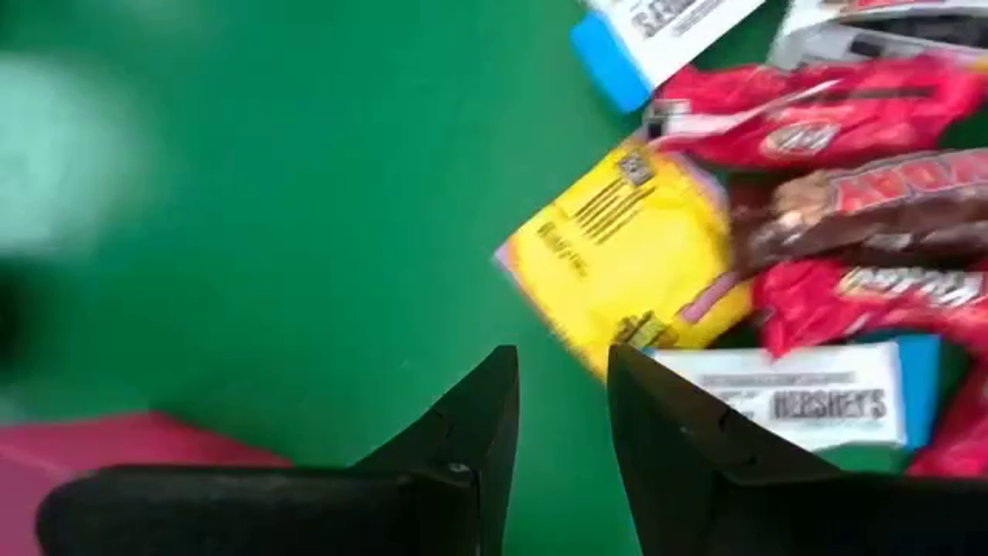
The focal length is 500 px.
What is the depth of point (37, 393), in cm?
27.3
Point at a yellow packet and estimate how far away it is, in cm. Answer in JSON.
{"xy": [615, 260], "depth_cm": 17.7}
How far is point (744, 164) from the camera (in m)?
0.163
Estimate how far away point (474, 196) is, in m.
0.201
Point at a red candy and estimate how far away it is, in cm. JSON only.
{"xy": [831, 115], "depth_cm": 14.7}
